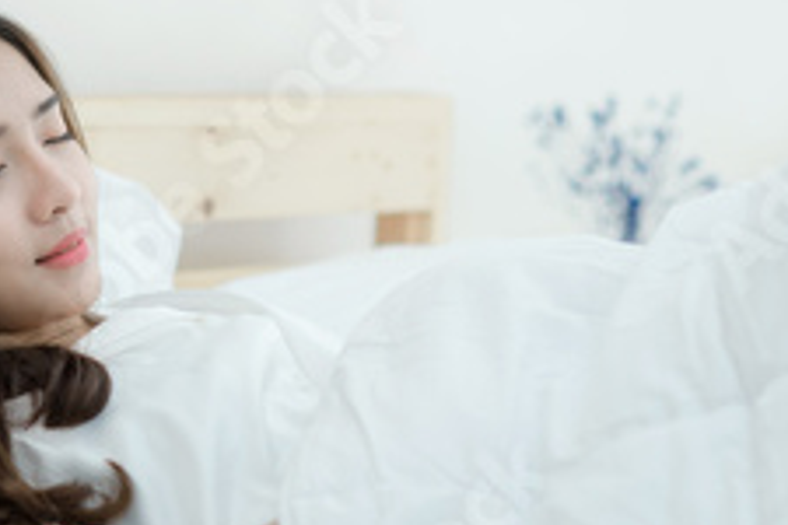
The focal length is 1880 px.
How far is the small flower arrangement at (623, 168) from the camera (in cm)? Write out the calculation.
Edges: (561, 102), (628, 242)
Actual span ≈ 22.8 cm
Span in the image = sqrt((628 - 561)^2 + (242 - 102)^2) = 155 px
Distance = focal length * actual span / span in the image = 1880 * 22.8 / 155 = 276.5 cm
